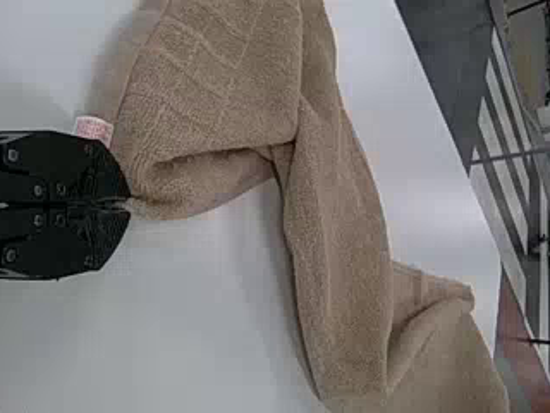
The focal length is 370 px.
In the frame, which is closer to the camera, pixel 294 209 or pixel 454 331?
pixel 294 209

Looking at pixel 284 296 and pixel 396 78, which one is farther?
pixel 396 78

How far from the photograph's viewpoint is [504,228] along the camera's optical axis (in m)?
3.89

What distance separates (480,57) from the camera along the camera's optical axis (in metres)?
4.07

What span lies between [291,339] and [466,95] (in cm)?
390.0

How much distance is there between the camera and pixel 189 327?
0.685 feet

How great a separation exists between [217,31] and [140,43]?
50 millimetres

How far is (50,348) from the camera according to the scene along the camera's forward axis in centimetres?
15.7

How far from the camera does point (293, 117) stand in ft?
0.85

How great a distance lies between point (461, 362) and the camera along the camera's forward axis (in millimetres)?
470

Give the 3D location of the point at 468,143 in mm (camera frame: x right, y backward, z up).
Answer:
(1706, -3402, 557)

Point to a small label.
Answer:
(93, 129)

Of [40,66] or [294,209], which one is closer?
[40,66]

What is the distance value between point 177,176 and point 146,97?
46mm

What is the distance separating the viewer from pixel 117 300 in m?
0.18

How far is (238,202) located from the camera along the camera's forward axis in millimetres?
250

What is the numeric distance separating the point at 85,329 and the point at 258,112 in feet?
0.53

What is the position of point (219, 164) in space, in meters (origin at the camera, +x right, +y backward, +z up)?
(-0.036, -0.236, 0.027)
